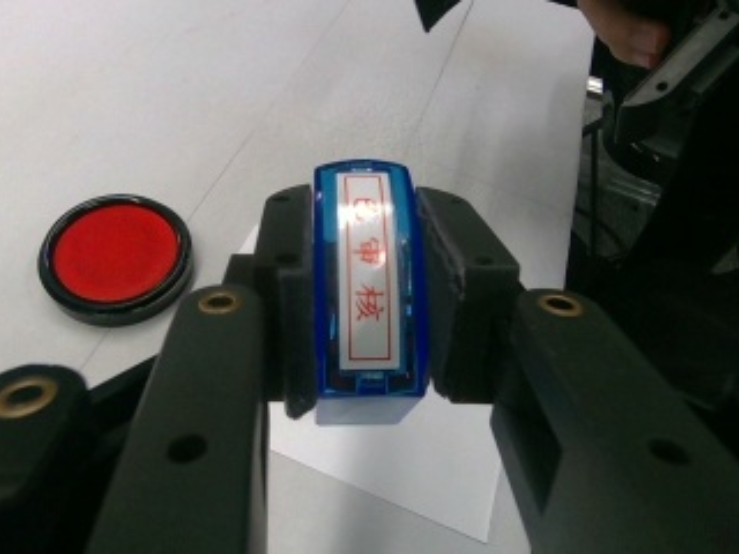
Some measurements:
est. distance point [252, 333] to point [342, 54] (centimetres): 34.0
point [691, 285] camera range (centimetres): 31.2
point [705, 116] z distance from camera (centimetres): 34.2
distance from camera to point [536, 49] (centimetres): 41.0
point [342, 54] camera distance (centimetres): 36.3
